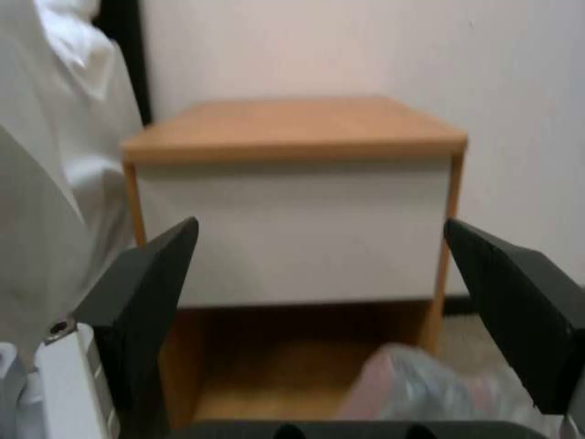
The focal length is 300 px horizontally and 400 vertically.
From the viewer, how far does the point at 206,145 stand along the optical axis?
1.005 feet

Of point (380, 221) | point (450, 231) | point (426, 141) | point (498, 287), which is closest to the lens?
point (498, 287)

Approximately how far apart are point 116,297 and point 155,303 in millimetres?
13

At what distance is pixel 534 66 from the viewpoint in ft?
2.012

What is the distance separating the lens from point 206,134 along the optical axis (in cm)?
34.4

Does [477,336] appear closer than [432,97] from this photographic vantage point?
No

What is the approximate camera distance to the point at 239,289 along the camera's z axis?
1.231ft

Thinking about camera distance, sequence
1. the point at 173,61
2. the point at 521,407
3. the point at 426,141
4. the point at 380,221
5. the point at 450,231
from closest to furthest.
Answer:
the point at 450,231, the point at 521,407, the point at 426,141, the point at 380,221, the point at 173,61

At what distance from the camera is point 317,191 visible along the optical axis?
1.113 feet

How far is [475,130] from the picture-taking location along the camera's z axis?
65.2 cm

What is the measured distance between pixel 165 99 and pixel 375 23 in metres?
0.443

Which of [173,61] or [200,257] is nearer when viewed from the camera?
[200,257]

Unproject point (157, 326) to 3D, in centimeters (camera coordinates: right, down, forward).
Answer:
(-4.2, 2.5, 9.0)

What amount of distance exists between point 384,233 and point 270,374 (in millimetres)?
337

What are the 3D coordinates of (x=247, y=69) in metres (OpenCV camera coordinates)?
(-0.094, -0.228, 0.604)

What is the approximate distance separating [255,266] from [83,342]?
0.301 m

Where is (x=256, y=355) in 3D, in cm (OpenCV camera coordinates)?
(-7.7, 20.9, 60.4)

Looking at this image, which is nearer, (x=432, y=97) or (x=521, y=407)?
(x=521, y=407)

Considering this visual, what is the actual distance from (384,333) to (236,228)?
1.274 feet

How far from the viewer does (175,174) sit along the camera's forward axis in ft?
1.083

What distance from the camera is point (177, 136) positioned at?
1.119 feet

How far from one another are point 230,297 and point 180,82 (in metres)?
0.397

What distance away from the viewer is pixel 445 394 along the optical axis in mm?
222
